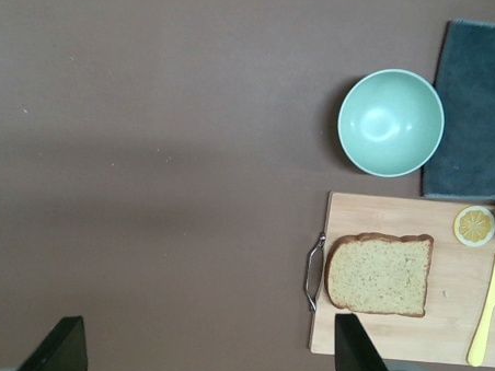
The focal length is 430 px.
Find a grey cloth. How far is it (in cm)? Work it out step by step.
Pixel: (485, 56)
Endpoints: (460, 198), (492, 24)
Apparent size = √((492 - 460)² + (198 - 24)²) = 177 px
Real size ≈ 23.8 cm
Distance from the camera = focal length × real size / apparent size = 430 × 23.8 / 177 = 57.8 cm
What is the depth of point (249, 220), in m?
0.589
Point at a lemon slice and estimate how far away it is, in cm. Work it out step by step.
Pixel: (473, 224)
Endpoints: (459, 240), (489, 211)
Apparent size = √((489 - 459)² + (240 - 211)²) = 42 px
Real size ≈ 5.7 cm
Distance from the camera = focal length × real size / apparent size = 430 × 5.7 / 42 = 58.4 cm
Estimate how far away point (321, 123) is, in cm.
57.4
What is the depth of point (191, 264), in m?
0.595
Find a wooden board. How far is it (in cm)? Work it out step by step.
Pixel: (437, 337)
Endpoints: (429, 362), (442, 201)
Apparent size = √((442 - 429)² + (362 - 201)²) = 162 px
Real size ≈ 23.9 cm
Distance from the camera = focal length × real size / apparent size = 430 × 23.9 / 162 = 63.4 cm
